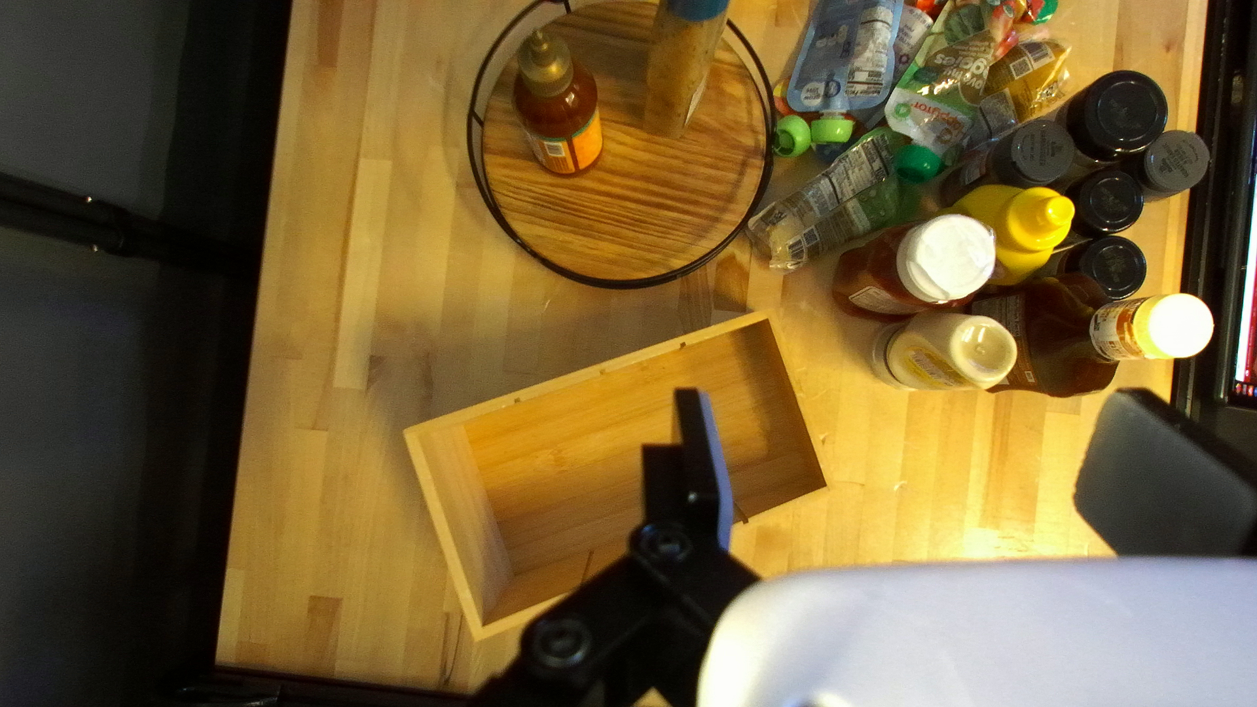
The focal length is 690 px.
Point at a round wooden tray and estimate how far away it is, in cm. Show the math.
Location: (622, 224)
Edge pixels: (469, 144), (768, 144)
Apparent span = 768 − 469 = 299 px
Actual span ≈ 24.1 cm
Distance = focal length × actual span / apparent span = 690 × 24.1 / 299 = 55.6 cm
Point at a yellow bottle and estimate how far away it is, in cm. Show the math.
Location: (1028, 215)
Edge pixels: (992, 184), (1045, 263)
Apparent span = √((1045 − 992)² + (263 − 184)²) = 95 px
Actual span ≈ 6.3 cm
Distance = focal length × actual span / apparent span = 690 × 6.3 / 95 = 45.8 cm
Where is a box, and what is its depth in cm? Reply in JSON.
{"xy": [530, 457], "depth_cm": 56.2}
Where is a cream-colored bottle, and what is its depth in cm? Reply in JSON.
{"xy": [945, 352], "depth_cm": 44.0}
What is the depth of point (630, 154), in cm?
55.1
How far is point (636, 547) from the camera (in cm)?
10.4
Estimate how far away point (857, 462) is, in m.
0.57
